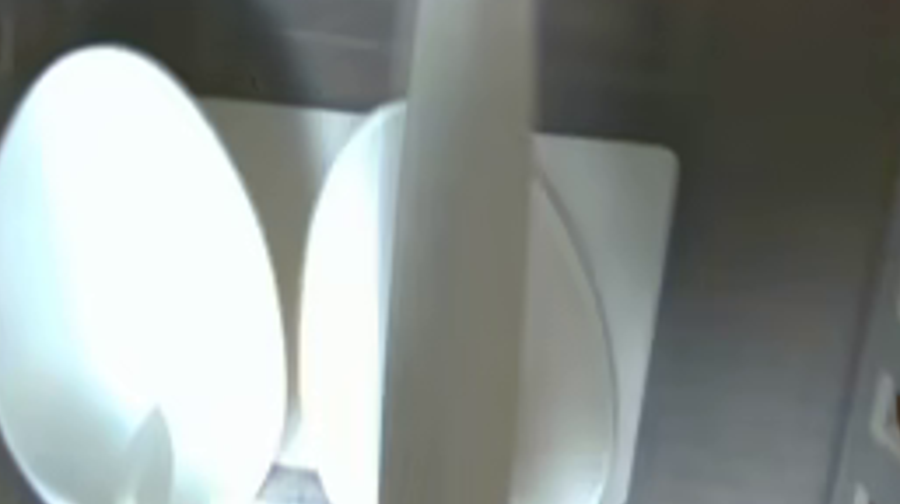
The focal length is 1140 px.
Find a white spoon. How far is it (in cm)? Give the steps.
Location: (127, 292)
Opposite edges: (28, 482), (279, 432)
Size in the image = √((279 − 28)² + (482 − 432)²) = 256 px
Physical size ≈ 3.2 cm
Depth = focal length × physical size ÷ size in the image = 1140 × 3.2 ÷ 256 = 14.2 cm
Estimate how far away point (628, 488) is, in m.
0.14
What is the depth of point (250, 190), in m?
0.14
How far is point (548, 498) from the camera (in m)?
0.14
